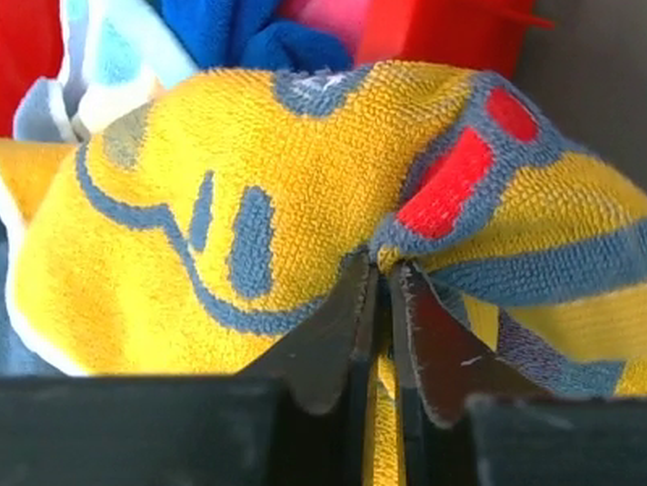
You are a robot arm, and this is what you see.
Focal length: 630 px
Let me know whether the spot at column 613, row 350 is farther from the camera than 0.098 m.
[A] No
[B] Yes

[B]

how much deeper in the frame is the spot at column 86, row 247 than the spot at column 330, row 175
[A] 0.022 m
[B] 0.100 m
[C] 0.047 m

[C]

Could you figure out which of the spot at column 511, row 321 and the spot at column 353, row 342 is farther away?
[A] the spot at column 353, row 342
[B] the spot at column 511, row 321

[B]

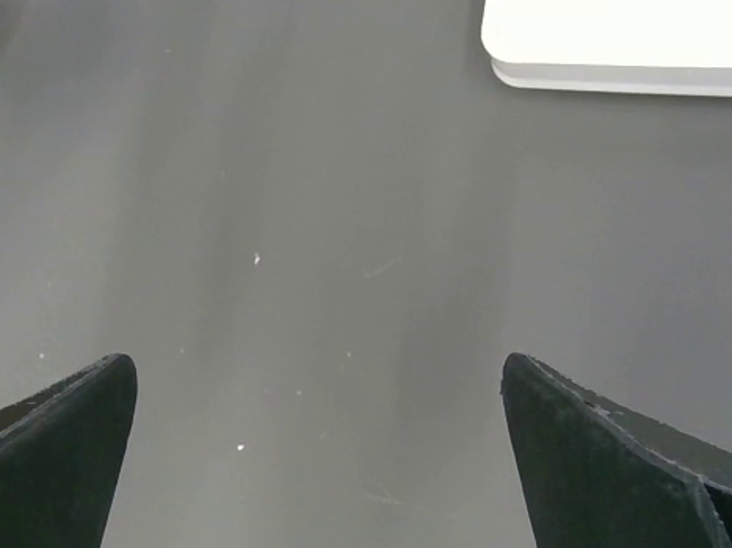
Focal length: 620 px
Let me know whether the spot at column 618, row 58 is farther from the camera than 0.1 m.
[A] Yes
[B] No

[A]

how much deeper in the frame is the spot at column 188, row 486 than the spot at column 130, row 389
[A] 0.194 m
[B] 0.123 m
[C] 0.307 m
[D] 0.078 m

[A]

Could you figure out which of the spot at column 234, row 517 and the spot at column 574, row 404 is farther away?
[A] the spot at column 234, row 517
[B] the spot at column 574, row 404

[A]

